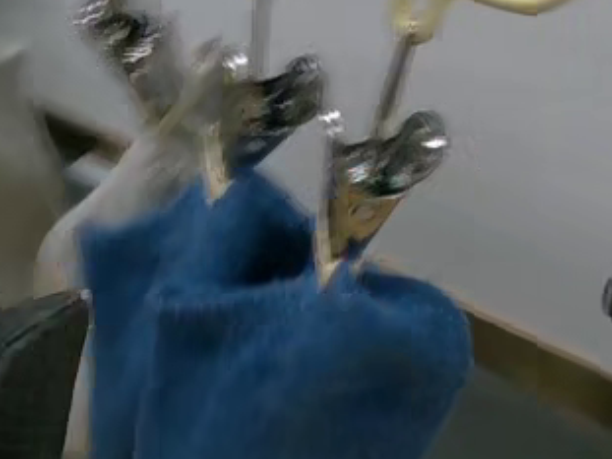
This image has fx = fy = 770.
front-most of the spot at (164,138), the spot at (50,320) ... the spot at (50,320)
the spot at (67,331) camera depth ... 9 cm
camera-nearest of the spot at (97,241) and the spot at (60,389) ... the spot at (60,389)
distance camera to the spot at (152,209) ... 28 cm
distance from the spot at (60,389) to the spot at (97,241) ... 20 cm
